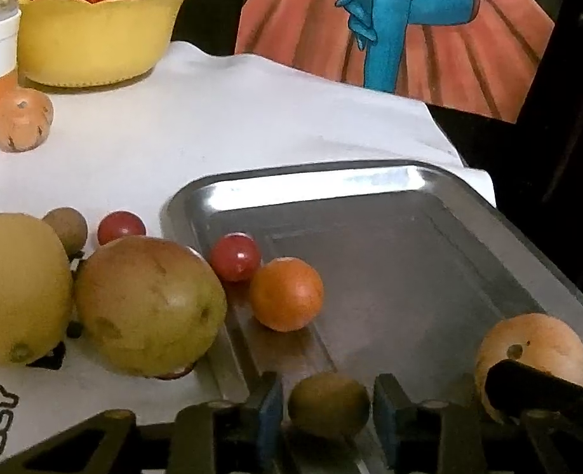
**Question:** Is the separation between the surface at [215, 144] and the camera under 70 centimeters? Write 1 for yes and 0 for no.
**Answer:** 1

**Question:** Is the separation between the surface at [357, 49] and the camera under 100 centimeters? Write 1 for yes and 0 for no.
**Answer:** 1

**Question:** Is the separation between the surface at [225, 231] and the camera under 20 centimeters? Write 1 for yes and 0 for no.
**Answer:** 0

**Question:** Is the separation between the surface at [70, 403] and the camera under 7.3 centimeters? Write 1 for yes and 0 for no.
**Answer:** 0

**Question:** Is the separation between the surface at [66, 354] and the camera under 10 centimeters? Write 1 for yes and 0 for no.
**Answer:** 0

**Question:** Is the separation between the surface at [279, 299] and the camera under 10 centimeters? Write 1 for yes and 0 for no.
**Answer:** 0

